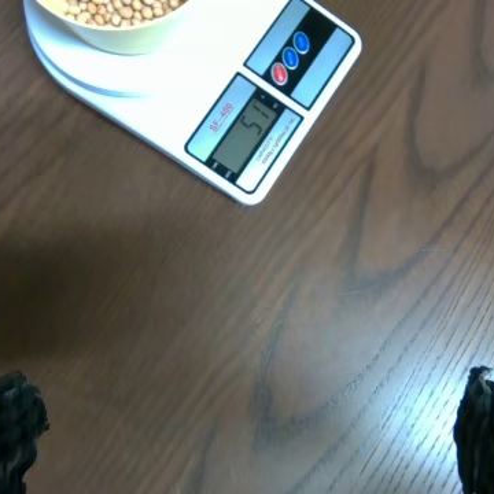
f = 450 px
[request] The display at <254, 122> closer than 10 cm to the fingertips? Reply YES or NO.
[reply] NO.
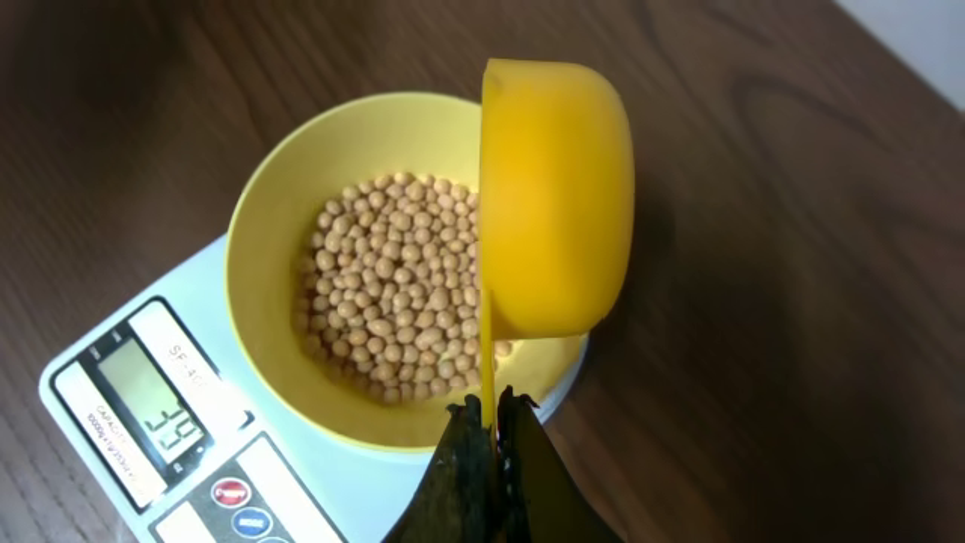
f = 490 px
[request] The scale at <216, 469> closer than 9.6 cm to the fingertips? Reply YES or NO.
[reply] NO.
